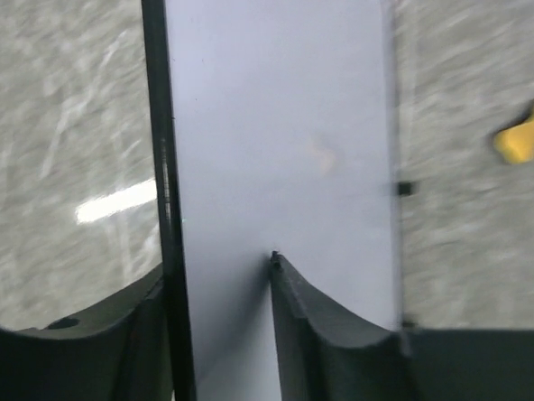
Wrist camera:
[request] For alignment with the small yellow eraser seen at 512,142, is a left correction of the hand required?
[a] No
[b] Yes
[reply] a
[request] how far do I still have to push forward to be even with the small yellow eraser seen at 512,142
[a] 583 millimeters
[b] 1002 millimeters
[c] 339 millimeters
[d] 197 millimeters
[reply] d
